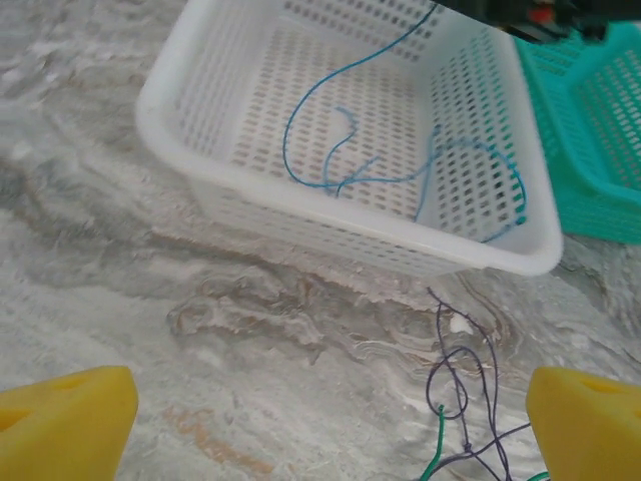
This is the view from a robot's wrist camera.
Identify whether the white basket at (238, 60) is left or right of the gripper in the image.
left
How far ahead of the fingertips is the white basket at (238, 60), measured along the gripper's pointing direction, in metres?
0.31 m
